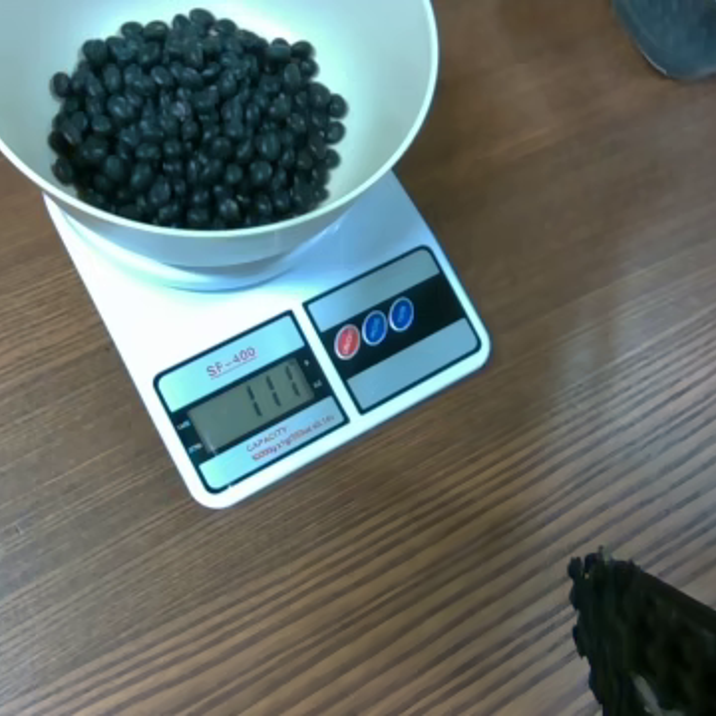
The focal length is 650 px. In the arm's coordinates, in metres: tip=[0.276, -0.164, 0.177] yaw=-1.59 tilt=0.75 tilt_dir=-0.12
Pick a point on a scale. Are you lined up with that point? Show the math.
Scale: at (283, 349)
Where the gripper would land if it went straight down: (248, 565)
Offset right in the picture: about 0.012 m
Offset up in the picture: about 0.089 m
Picture right, in the arm's axes = (cos(yaw), sin(yaw)) = (cos(-1.59), sin(-1.59)) = (-0.019, -1.000)
Picture up, in the arm's axes = (-sin(yaw), cos(yaw)) = (1.000, -0.019)
Move = offset right * picture right + offset up * picture up = 0.012 * (-0.019, -1.000) + 0.089 * (1.000, -0.019) = (0.089, -0.014) m
New position = tip + move = (0.276, -0.164) + (0.089, -0.014) = (0.365, -0.178) m
Length of the move = sqrt(0.089^2 + (-0.014)^2) = 0.090 m
Lined up (within 0.02 m)? 0.090 >= 0.02, so no
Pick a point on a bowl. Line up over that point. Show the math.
Bowl: at (18, 38)
Where the gripper would land if it went straight down: (248, 565)
Offset right in the picture: about -0.096 m
Offset up in the picture: about 0.191 m
Picture right, in the arm's axes = (cos(yaw), sin(yaw)) = (cos(-1.59), sin(-1.59)) = (-0.019, -1.000)
Picture up, in the arm's axes = (-sin(yaw), cos(yaw)) = (1.000, -0.019)
Move = offset right * picture right + offset up * picture up = -0.096 * (-0.019, -1.000) + 0.191 * (1.000, -0.019) = (0.193, 0.092) m
New position = tip + move = (0.276, -0.164) + (0.193, 0.092) = (0.469, -0.072) m
Length of the move = sqrt(0.193^2 + 0.092^2) = 0.214 m
Already lined up (within 0.02 m)? 0.214 >= 0.02, so no
